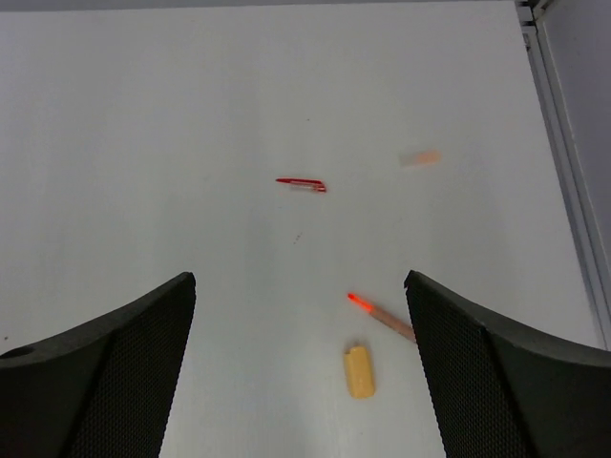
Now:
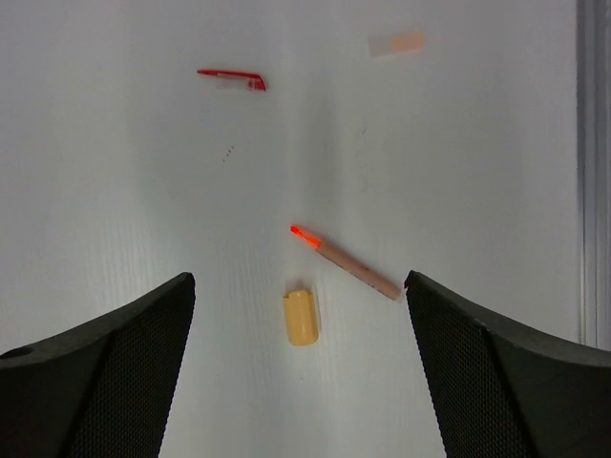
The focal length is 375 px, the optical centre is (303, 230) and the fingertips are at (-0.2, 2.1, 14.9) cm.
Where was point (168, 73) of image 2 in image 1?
[255, 181]
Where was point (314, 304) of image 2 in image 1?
[371, 361]
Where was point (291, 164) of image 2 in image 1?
[346, 246]
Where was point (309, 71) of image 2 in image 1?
[357, 178]
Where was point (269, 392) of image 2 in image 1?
[333, 445]
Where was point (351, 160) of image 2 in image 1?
[392, 243]
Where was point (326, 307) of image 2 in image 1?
[383, 365]
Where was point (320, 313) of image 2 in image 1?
[377, 370]
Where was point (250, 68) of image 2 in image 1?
[314, 176]
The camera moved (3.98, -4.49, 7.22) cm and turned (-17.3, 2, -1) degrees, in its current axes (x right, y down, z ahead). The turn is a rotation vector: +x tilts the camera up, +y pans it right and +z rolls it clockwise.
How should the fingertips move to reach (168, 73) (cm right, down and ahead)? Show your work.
In image 1: (255, 181)
Lens distortion: small
Corrected for the turn = (255, 181) rotated by (17.3, -2, 1) degrees = (238, 55)
Parallax in x = 238 - 168 = 70 px
Pixels from centre = 238 - 303 = -65 px
Depth = (focal length * move right - pixels from centre * move ahead) / parallax = (375 * 3.98 - (-65) * 7.22) / 70 = (1492.5 - (-469.3)) / 70 = 1961.8 / 70 = 28.0 cm
Right of the camera = (x - centre x) * depth / focal length = (168 - 303) * 28.0 / 375 = -10.1 cm
Down from the camera = (y - centre y) * depth / focal length = (73 - 230) * 28.0 / 375 = -11.7 cm
Offset = (right, down, depth) - fingertips = (-10.1, -11.7, 28.0) - (-0.2, 2.1, 14.9) = (-9.9, -13.8, 13.1) cm
Would closing now pinch that exact spot? no
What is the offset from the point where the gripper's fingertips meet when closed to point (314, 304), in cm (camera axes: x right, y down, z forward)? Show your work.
In image 1: (371, 361)
Lens distortion: small
Corrected for the turn = (371, 361) rotated by (17.3, -2, 1) degrees = (353, 243)
Parallax in y = 243 - 304 = -61 px
Pixels from centre = 243 - 230 = 13 px
Depth = (focal length * move down - pixels from centre * move ahead) / parallax = (375 * (-4.49) - 13 * 7.22) / (-61) = (-1683.75 - 93.86) / (-61) = -1777.61 / (-61) = 29.1 cm
Right of the camera = (x - centre x) * depth / focal length = (314 - 303) * 29.1 / 375 = 0.9 cm
Down from the camera = (y - centre y) * depth / focal length = (304 - 230) * 29.1 / 375 = 5.7 cm
Offset = (right, down, depth) - fingertips = (0.9, 5.7, 29.1) - (-0.2, 2.1, 14.9) = (1.1, 3.6, 14.2) cm
Would closing now pinch that exact spot? no
